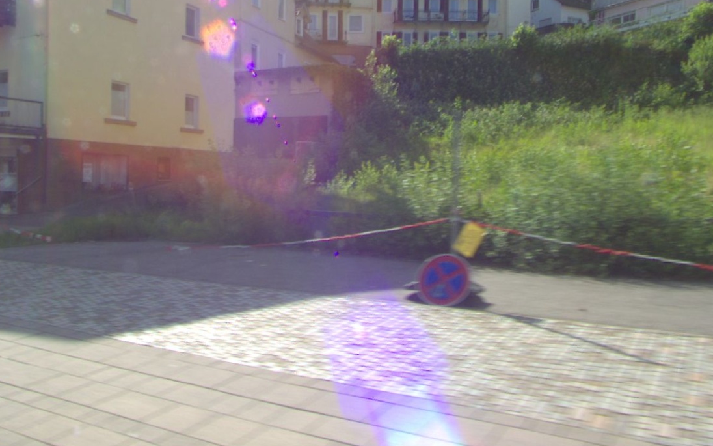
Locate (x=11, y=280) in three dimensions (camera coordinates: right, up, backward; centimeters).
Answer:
(-470, -77, -838)

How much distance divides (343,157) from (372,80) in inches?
354

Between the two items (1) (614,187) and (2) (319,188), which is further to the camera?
(2) (319,188)

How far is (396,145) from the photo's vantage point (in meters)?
31.1

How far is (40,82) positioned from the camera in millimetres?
19527

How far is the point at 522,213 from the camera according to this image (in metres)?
11.4

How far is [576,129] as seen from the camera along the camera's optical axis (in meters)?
27.1

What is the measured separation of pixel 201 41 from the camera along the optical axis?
26.8 meters

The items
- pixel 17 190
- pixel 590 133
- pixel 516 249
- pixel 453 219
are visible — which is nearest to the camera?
pixel 516 249

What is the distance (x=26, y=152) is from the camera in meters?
19.8

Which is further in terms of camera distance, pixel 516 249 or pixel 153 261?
pixel 516 249

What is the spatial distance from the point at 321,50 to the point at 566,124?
21.3 meters

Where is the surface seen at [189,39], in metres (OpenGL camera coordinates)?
(-7.03, 7.42, -26.00)

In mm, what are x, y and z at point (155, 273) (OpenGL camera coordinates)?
(-2863, -694, -8931)

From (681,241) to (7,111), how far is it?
1761cm

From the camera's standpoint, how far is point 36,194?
1971 cm

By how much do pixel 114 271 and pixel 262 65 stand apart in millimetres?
30256

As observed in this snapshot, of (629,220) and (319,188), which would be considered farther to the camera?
(319,188)

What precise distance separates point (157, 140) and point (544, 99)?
22.7 metres

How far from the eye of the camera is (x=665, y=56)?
3556 cm

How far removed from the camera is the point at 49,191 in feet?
64.4

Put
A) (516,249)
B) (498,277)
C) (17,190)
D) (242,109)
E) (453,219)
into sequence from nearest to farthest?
(498,277)
(516,249)
(453,219)
(17,190)
(242,109)

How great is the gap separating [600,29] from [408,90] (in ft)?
36.4
